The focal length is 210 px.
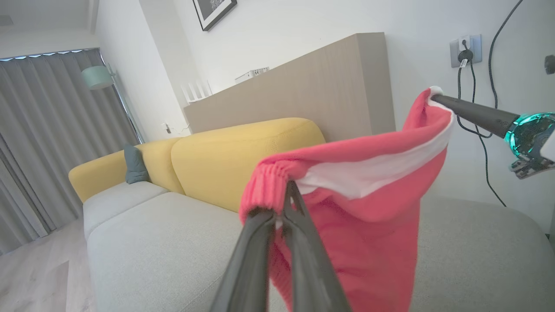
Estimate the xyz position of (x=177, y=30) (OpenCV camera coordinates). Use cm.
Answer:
(-83.6, -112.9, 172.1)

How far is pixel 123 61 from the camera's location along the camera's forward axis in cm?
231.2

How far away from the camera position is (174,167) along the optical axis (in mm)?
1477

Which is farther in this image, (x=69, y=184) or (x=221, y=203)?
(x=69, y=184)

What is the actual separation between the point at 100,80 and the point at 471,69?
3345 millimetres

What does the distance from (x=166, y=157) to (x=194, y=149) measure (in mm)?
549

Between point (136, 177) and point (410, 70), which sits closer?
point (410, 70)

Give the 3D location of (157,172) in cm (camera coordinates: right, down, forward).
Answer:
(-104.4, 5.7, 182.0)

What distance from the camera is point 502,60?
625mm

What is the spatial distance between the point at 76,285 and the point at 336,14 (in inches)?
86.42

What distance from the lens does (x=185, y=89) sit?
177.6 cm

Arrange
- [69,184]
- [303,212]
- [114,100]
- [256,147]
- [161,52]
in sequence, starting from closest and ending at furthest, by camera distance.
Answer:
[303,212], [256,147], [161,52], [69,184], [114,100]

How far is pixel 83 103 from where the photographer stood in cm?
278.0

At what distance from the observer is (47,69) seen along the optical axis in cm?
251.0

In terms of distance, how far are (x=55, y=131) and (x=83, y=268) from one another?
2.173 metres

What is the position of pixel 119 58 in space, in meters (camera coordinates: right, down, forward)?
(-1.850, -1.255, 2.390)

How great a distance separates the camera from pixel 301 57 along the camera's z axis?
0.828 meters

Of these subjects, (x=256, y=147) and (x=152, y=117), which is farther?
(x=152, y=117)

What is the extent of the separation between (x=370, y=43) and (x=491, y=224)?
647 mm

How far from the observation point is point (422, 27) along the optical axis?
739 mm

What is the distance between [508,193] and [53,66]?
437.7 centimetres

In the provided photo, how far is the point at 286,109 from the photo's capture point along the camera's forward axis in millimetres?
993

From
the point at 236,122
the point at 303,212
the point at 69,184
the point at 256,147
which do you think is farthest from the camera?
the point at 69,184
